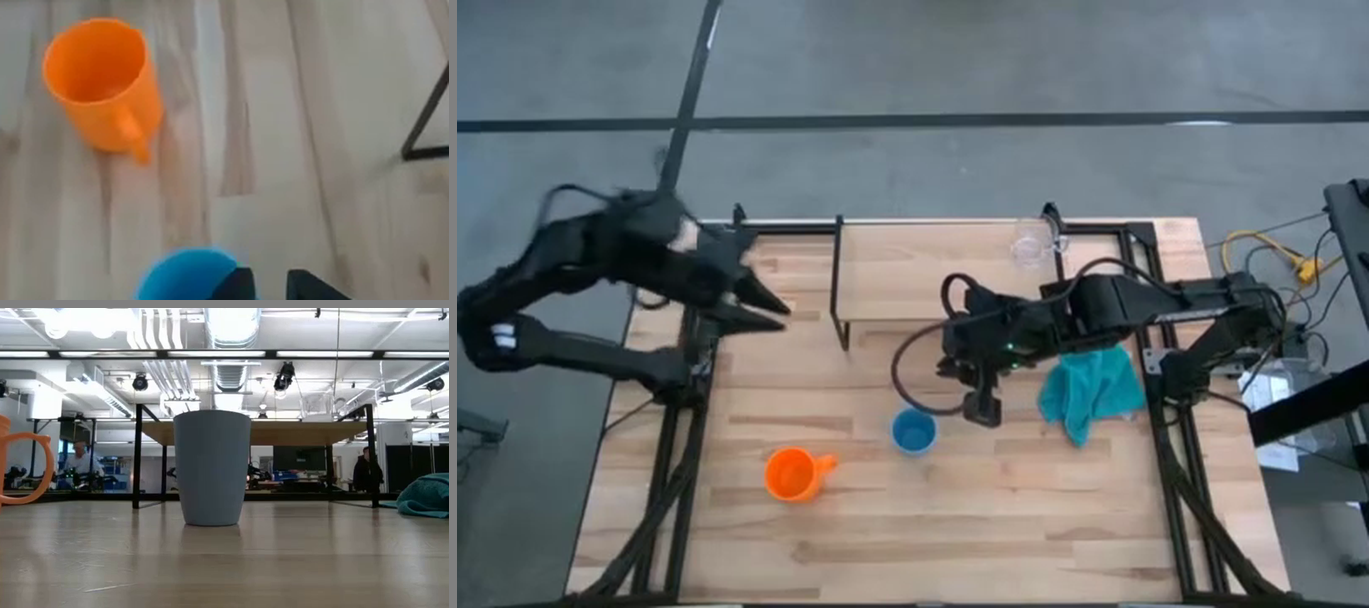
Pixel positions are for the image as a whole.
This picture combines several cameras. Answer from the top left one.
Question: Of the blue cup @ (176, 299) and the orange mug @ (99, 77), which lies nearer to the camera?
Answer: The blue cup, by the look of it.

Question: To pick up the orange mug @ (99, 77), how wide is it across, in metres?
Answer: My estimate is 0.078 metres.

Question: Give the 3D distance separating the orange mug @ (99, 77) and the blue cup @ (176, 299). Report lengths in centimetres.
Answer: Somewhere around 21.7 centimetres.

